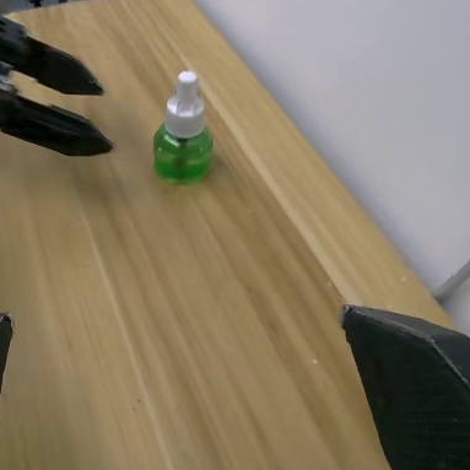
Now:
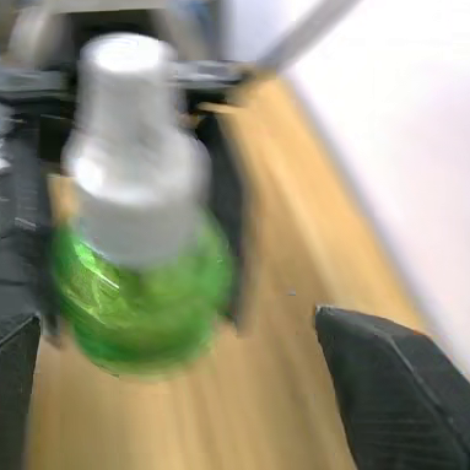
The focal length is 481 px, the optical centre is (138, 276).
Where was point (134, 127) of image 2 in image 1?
moved
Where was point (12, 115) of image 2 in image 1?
moved
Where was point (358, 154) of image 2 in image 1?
[283, 75]
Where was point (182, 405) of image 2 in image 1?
[136, 358]
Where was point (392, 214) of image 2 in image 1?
[326, 133]
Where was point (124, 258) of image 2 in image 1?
moved
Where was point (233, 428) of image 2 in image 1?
[199, 376]
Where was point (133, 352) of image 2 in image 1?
moved
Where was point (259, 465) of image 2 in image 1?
[234, 412]
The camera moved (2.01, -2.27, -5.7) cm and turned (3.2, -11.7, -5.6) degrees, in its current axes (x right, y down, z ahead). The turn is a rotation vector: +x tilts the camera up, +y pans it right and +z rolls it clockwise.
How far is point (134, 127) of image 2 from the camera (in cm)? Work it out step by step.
In image 1: it moved, so can't triangulate
Depth by eye ≈ 8.4 cm
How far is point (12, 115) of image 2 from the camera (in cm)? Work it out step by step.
In image 1: it moved, so can't triangulate
Depth by eye ≈ 14.2 cm
